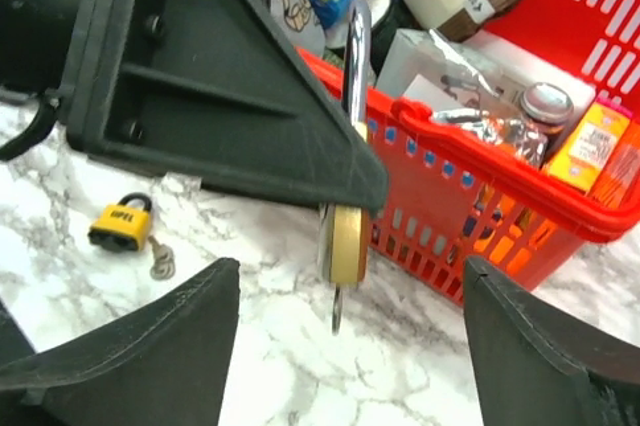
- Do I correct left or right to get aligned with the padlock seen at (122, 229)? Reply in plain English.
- Easy: left.
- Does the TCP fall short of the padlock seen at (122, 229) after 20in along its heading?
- No.
